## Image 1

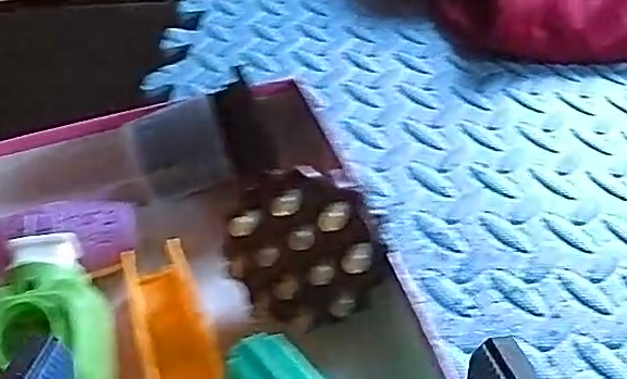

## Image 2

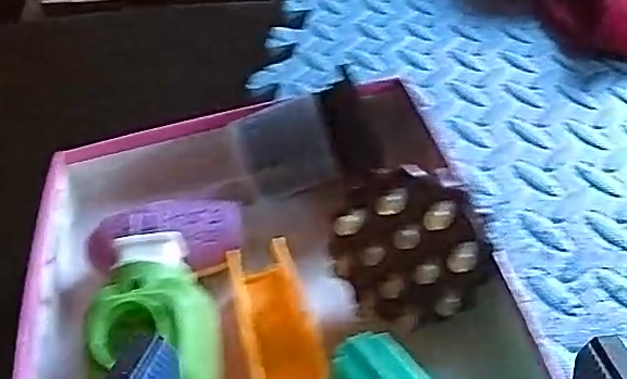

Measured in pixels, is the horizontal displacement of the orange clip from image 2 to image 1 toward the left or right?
Left
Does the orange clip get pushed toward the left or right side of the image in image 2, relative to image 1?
Right
